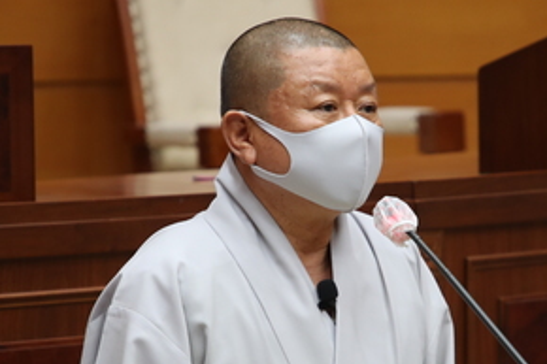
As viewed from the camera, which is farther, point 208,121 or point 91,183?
point 208,121

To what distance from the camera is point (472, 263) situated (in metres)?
5.54

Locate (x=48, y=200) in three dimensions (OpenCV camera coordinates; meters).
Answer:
(-0.39, 0.03, 4.96)

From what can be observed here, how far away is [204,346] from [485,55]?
656cm

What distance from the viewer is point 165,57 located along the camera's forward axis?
28.1 feet

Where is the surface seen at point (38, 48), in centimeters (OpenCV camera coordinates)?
(-74, -42, 909)

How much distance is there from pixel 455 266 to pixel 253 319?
1.96m

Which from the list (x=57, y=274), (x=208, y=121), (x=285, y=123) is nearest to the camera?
(x=285, y=123)

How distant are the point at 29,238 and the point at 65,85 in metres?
4.37

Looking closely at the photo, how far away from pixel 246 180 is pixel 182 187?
1.89m

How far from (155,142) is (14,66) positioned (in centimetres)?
311

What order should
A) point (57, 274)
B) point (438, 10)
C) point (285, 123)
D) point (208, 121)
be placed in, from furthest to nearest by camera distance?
point (438, 10) > point (208, 121) > point (57, 274) > point (285, 123)

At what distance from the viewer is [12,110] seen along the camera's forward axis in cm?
492

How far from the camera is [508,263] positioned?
18.4 ft

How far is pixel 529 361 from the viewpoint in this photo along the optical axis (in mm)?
5627

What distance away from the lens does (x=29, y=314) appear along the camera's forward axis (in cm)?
490

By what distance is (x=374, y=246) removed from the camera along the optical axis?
13.1 feet

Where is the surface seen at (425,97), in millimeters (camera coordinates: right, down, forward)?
(530, -296, 10033)

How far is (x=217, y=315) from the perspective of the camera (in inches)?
141

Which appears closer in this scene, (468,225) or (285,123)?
(285,123)

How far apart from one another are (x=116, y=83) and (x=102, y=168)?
280mm

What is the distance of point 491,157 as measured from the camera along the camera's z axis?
6.29 m

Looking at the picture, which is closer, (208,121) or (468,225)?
(468,225)
